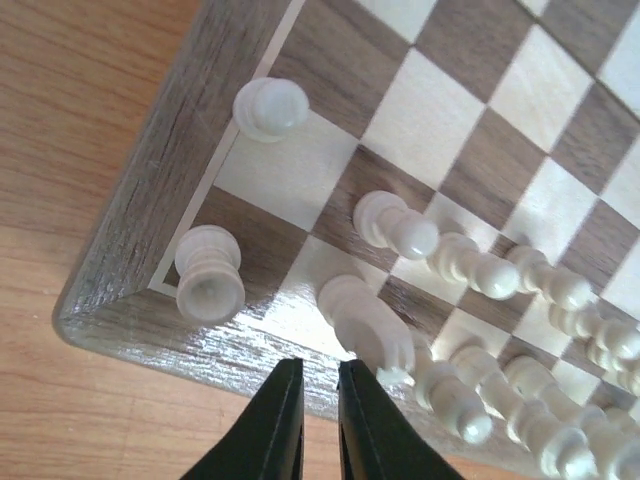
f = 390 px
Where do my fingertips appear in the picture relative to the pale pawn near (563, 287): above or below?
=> below
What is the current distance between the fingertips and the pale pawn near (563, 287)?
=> about 0.078 meters
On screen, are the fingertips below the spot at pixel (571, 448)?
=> no
